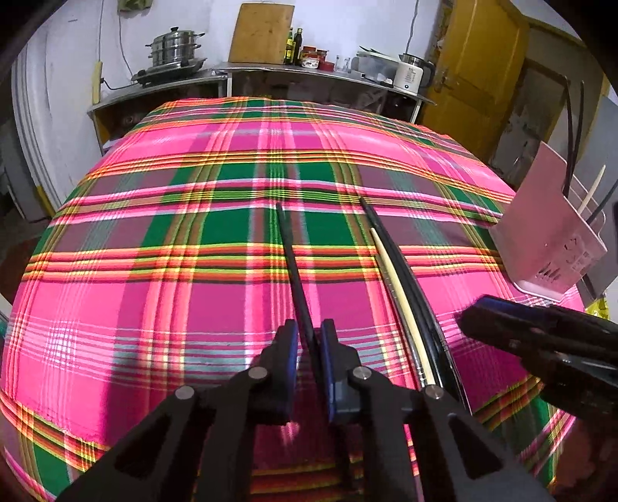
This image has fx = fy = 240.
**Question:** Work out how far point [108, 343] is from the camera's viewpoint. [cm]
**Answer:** 9.7 cm.

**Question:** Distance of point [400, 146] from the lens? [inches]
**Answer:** About 12.4 in from the camera.

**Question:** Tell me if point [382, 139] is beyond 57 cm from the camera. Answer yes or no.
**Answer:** No.

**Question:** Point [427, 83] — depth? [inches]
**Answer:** I'd estimate 35.1 in.

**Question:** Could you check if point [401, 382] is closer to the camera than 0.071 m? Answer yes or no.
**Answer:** No.

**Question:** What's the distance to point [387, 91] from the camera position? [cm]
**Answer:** It's roughly 115.1 cm from the lens.

